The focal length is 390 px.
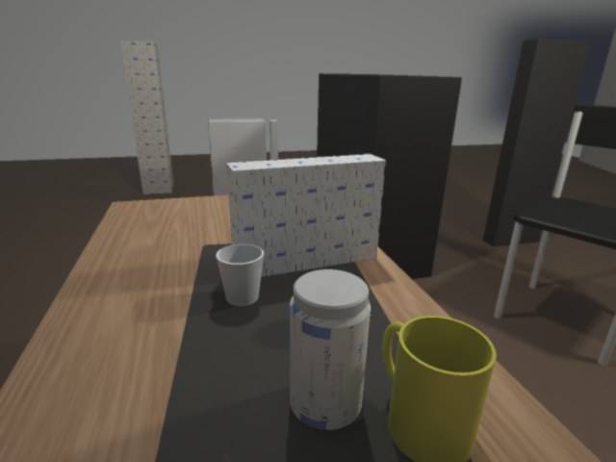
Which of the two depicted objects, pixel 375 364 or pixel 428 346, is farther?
pixel 375 364

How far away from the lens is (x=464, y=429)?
0.35 m

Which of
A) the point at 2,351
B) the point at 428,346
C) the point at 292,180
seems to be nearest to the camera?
the point at 428,346

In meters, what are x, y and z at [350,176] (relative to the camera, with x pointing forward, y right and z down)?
(0.691, 0.075, -0.096)

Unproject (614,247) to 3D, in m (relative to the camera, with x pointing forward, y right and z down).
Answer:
(1.288, 1.006, 0.055)

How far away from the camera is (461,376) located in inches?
12.82

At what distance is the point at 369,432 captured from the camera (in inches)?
15.86

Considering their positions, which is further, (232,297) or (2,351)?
(2,351)

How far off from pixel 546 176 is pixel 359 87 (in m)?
1.29

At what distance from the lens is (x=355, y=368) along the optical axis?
0.38 metres

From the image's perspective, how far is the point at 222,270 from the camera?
59.1cm

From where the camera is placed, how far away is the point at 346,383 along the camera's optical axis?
0.38 metres

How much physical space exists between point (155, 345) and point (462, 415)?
0.39 meters

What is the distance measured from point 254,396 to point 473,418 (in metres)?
0.23

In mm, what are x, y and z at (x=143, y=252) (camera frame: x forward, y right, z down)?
(786, -329, 43)

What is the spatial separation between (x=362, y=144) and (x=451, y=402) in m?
1.53

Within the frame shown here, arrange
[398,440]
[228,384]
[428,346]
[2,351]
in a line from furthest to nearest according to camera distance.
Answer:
1. [2,351]
2. [228,384]
3. [428,346]
4. [398,440]

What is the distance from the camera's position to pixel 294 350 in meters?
0.39

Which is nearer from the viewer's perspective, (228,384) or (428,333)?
(428,333)

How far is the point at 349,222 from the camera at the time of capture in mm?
726

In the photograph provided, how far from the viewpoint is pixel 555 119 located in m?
2.12

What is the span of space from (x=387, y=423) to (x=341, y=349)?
12.0 cm

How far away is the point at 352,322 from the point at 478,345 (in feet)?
0.43
